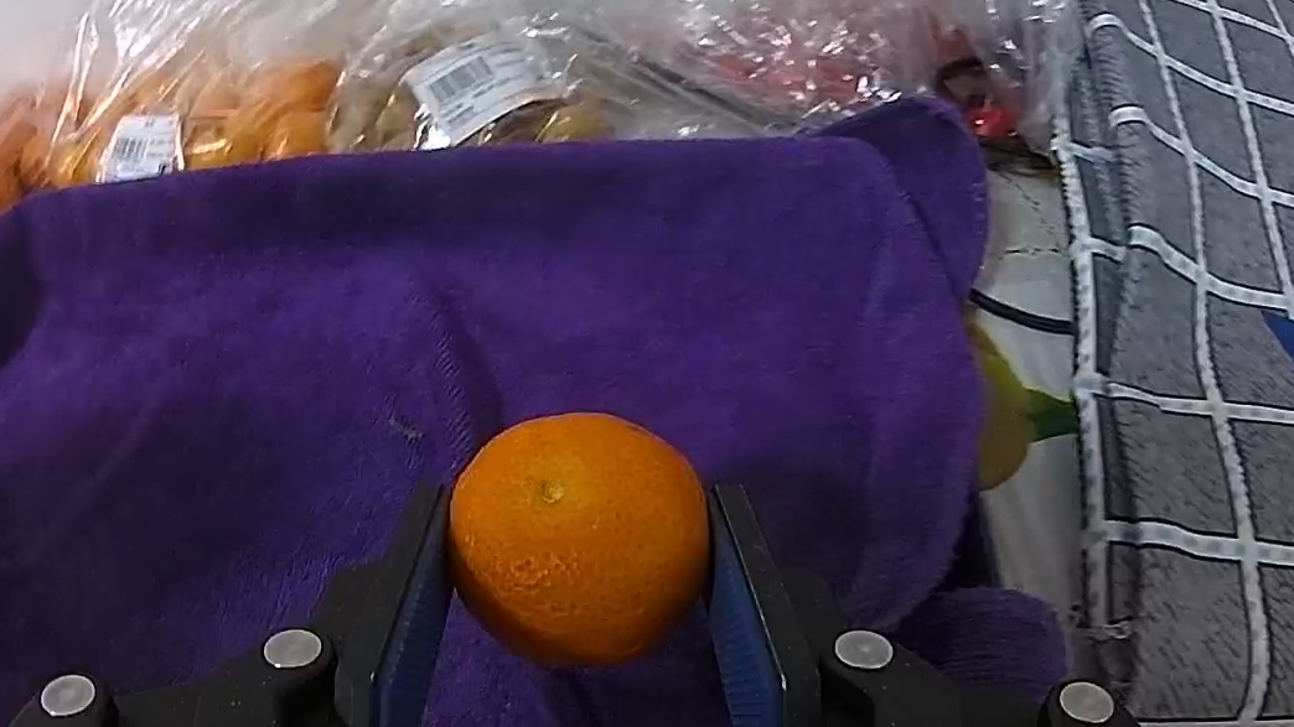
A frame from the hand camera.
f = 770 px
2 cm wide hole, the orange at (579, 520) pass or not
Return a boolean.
false

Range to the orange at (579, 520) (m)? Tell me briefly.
The orange at (579, 520) appears at a camera distance of 0.101 m.

